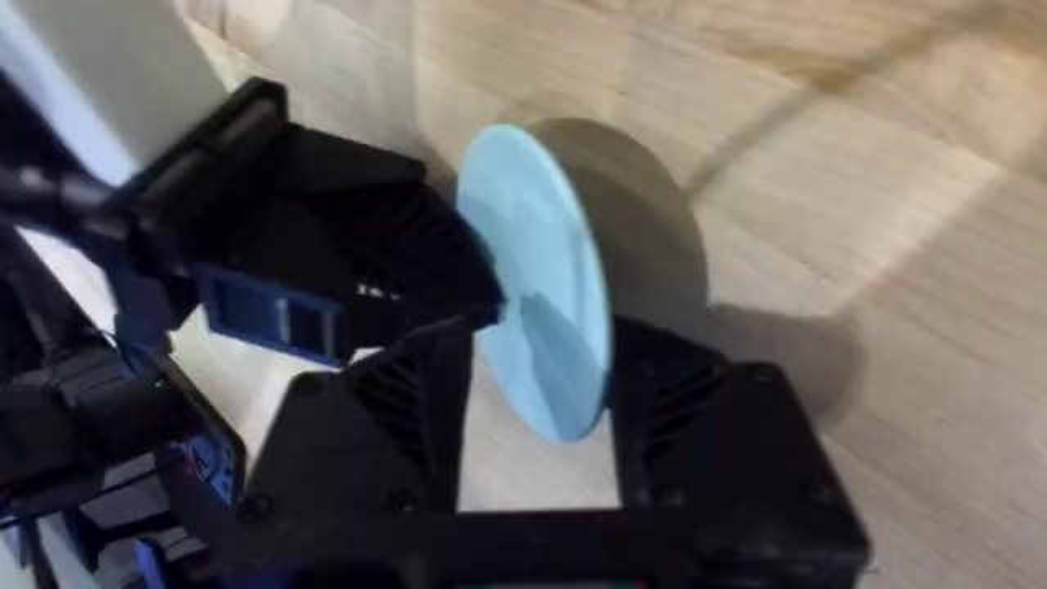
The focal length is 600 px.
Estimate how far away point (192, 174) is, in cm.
19.2
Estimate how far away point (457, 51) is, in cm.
24.0
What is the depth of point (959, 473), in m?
0.169
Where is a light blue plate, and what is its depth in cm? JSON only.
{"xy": [547, 344], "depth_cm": 20.8}
